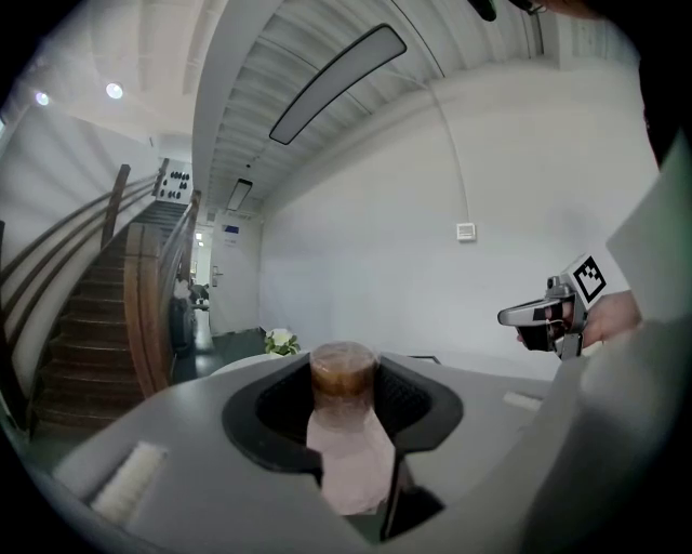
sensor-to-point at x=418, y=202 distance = 0.89 metres
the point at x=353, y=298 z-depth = 1.23 metres
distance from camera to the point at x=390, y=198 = 1.03 metres
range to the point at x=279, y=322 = 2.16 metres
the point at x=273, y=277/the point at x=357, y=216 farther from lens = The point at x=273, y=277
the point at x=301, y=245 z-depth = 1.82 metres
